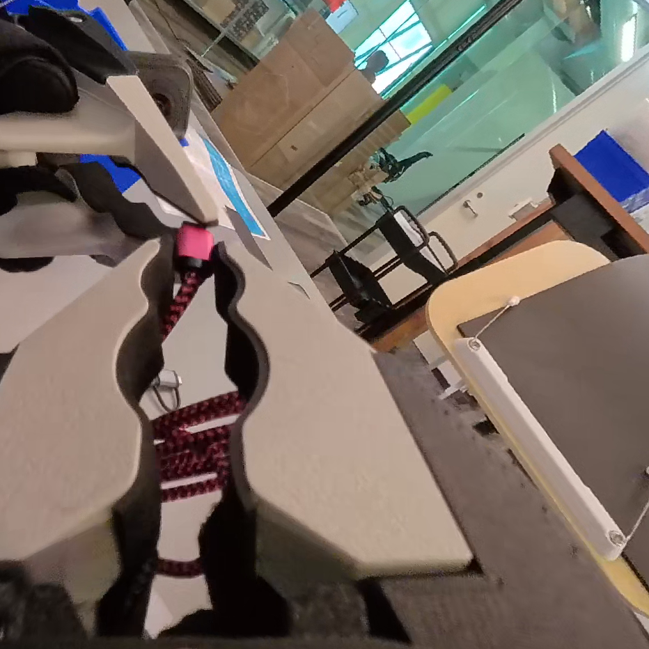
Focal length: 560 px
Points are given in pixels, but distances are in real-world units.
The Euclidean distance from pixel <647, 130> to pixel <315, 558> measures one thousand nine hundred eighty-three millimetres.
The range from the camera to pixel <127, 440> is seventy-five millimetres.
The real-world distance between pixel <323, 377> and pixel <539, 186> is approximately four thousand five hundred one millimetres.
